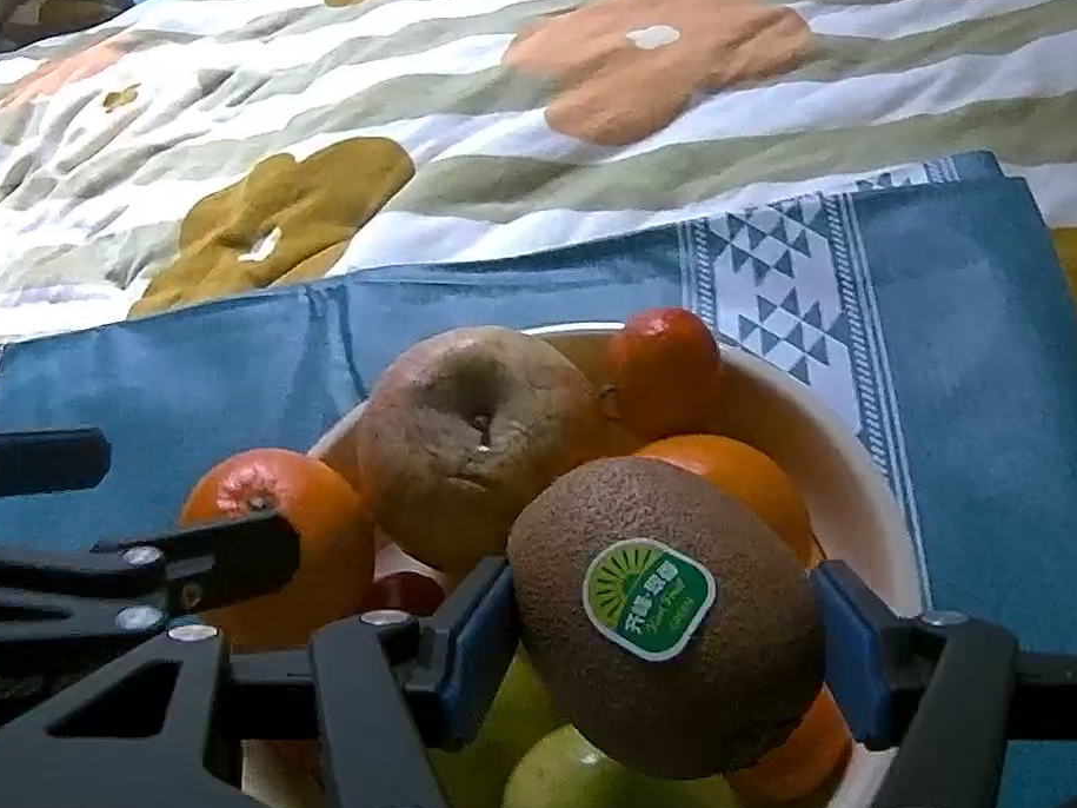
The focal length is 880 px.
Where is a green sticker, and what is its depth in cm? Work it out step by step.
Pixel: (647, 594)
Opposite edges: (616, 642), (672, 549)
Span in pixels = √((672 - 616)² + (642 - 549)²) = 109 px
Actual span ≈ 1.6 cm
Depth = focal length × actual span / span in pixels = 880 × 1.6 / 109 = 12.9 cm
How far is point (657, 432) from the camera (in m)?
0.25
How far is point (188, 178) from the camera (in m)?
0.84
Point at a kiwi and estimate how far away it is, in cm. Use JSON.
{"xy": [733, 679], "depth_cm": 11.8}
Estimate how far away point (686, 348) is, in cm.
24.7
